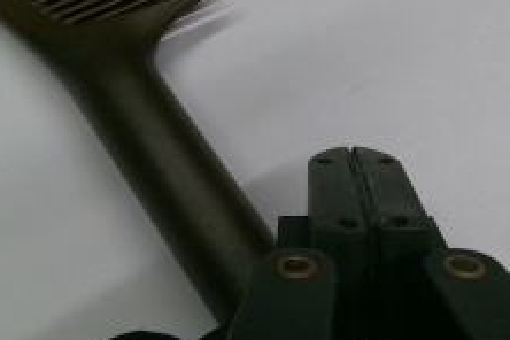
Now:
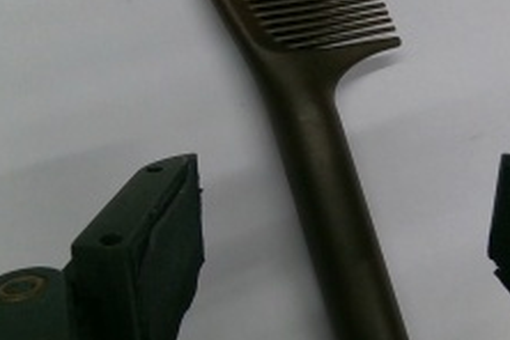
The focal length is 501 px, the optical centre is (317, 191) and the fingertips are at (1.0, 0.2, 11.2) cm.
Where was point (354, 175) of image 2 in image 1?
[193, 130]
